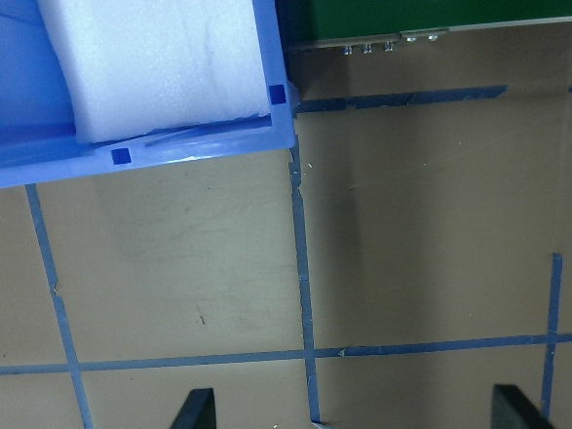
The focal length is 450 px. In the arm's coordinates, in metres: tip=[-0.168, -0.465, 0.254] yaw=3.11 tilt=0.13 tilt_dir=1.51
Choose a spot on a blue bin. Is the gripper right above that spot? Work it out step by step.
Blue bin: pixel (37, 72)
Spot straight below the gripper: (330, 229)
Offset right in the image ≈ -0.213 m
Offset up in the image ≈ 0.137 m
Image right, in the arm's axes = (cos(yaw), sin(yaw)) = (cos(3.11), sin(3.11)) = (-1.000, 0.032)
Image up, in the arm's axes = (-sin(yaw), cos(yaw)) = (-0.032, -1.000)
Move = offset right × image right + offset up × image up = -0.213 × (-1.000, 0.032) + 0.137 × (-0.032, -1.000) = (0.209, -0.144) m
Goal = tip + move = (-0.168, -0.465) + (0.209, -0.144) = (0.041, -0.609) m
Length of the move = √(0.209² + (-0.144)²) = 0.254 m
Lined up (within 0.02 m)? 0.254 ≥ 0.02, so no
